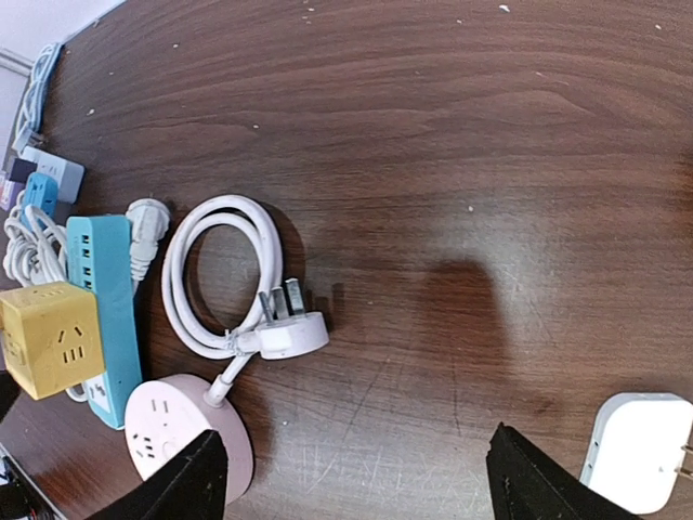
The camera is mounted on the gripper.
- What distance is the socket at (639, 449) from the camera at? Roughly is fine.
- The socket at (639, 449) sits about 0.12m away.
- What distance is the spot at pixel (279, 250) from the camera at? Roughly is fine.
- The spot at pixel (279, 250) sits about 0.21m away.
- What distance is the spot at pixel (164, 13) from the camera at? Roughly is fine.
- The spot at pixel (164, 13) sits about 0.29m away.
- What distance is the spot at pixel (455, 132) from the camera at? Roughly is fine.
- The spot at pixel (455, 132) sits about 0.19m away.
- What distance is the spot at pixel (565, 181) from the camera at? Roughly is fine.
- The spot at pixel (565, 181) sits about 0.16m away.
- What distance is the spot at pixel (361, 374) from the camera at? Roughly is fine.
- The spot at pixel (361, 374) sits about 0.19m away.
